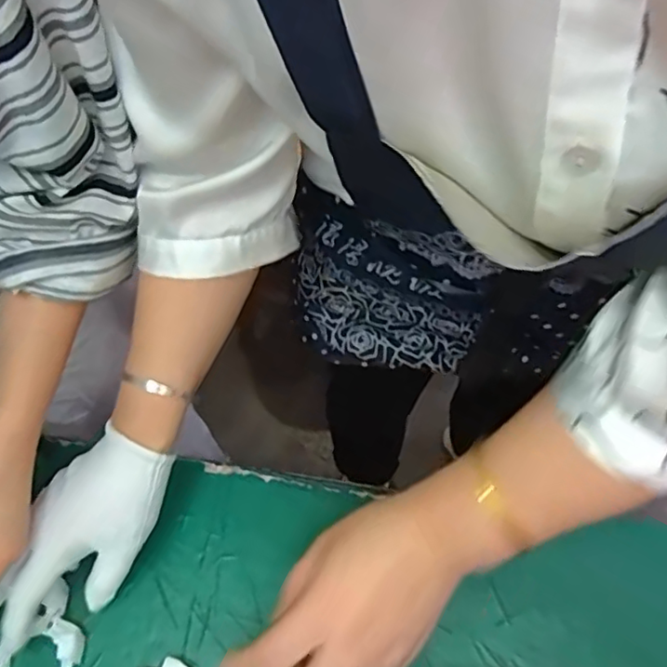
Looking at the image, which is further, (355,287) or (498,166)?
(355,287)

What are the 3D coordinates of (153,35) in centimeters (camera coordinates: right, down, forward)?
(-8.9, -14.6, 26.9)

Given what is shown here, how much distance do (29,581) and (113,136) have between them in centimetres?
29.6

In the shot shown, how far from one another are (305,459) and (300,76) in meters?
1.123

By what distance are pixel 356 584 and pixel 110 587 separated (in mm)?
189

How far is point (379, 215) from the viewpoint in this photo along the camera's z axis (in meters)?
0.352

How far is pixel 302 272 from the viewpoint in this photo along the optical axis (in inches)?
21.42

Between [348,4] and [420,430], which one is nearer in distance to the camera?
[348,4]

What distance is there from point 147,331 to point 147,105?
0.151 m

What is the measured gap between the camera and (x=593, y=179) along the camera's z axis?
235 millimetres

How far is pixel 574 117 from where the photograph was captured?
0.224 metres

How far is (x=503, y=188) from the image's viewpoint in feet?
0.836

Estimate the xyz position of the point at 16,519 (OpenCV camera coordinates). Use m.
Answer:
(-0.204, 0.118, 0.368)

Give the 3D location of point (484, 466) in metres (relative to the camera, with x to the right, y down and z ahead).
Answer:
(0.080, 0.071, 0.347)

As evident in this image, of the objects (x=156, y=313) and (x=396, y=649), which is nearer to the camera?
(x=396, y=649)

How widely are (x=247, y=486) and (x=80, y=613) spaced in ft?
0.495

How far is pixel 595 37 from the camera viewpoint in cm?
20.7

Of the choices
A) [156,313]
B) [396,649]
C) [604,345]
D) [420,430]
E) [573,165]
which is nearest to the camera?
[573,165]

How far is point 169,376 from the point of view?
404 millimetres

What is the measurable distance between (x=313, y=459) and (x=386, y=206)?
103.3cm

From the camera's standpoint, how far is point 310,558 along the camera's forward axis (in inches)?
14.97

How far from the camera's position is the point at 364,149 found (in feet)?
0.904

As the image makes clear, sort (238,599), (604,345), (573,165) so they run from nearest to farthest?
(573,165), (604,345), (238,599)
